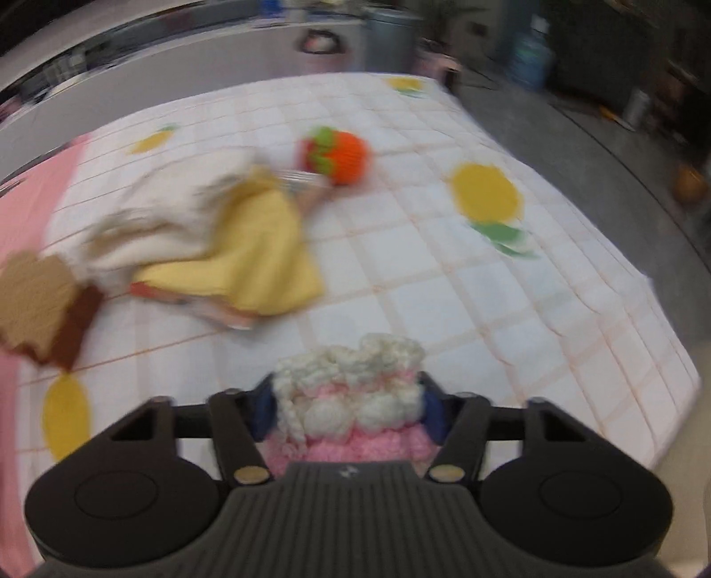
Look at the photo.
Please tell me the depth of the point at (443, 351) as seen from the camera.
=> 17.9 centimetres.
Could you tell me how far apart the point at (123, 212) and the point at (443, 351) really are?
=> 20.8 centimetres.
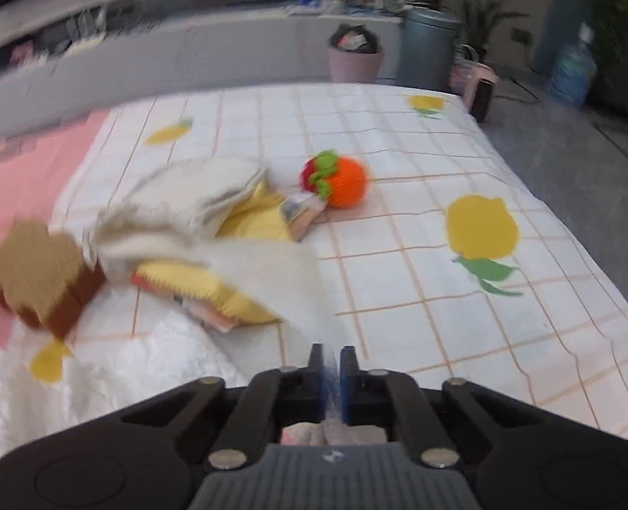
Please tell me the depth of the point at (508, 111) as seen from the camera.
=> 147.7 centimetres.
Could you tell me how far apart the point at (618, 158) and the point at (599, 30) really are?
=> 98.4 centimetres.
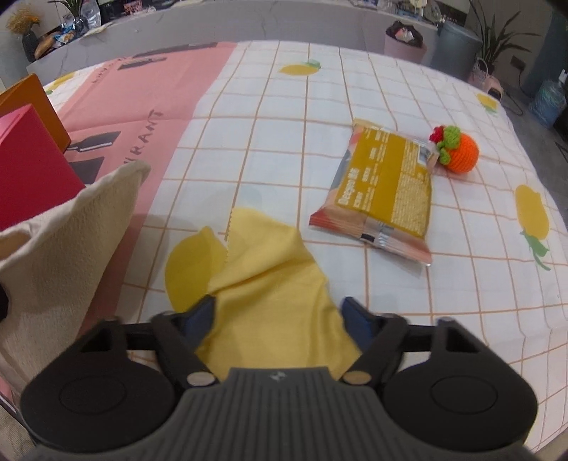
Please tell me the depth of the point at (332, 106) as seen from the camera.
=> 26.2 centimetres.
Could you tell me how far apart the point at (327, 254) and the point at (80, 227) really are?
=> 15.4 centimetres.
